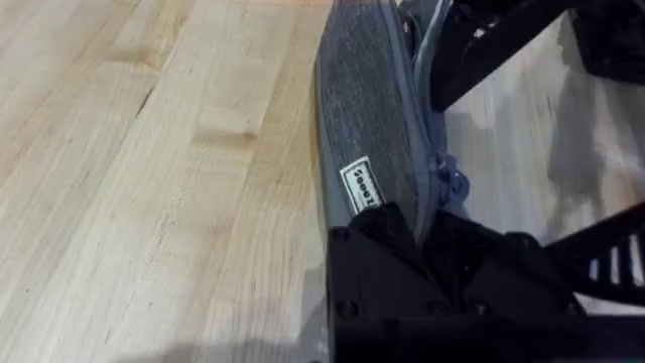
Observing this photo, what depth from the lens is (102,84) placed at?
0.283 m

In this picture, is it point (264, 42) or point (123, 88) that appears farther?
point (264, 42)

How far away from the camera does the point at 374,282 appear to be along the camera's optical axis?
0.135 meters

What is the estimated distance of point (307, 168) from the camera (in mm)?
269

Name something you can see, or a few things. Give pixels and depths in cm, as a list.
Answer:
- bench (122,151): 25.8 cm

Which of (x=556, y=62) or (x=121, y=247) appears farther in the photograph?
(x=556, y=62)

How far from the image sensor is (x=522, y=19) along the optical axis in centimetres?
15.8

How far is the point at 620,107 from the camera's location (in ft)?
1.117

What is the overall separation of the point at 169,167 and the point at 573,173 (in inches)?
12.32

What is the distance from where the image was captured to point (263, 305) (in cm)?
22.0

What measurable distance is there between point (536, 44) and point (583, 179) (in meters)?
0.156

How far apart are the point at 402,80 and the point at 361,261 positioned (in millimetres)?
111

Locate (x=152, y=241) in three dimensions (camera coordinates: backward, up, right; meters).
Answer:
(-0.231, -0.035, -0.105)

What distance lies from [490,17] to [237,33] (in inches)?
8.82

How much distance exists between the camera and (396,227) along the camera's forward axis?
0.551 feet

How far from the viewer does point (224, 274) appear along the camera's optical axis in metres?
0.226

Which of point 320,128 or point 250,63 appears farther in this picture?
point 250,63

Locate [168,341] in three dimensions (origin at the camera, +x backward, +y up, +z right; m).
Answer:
(-0.205, -0.087, -0.084)
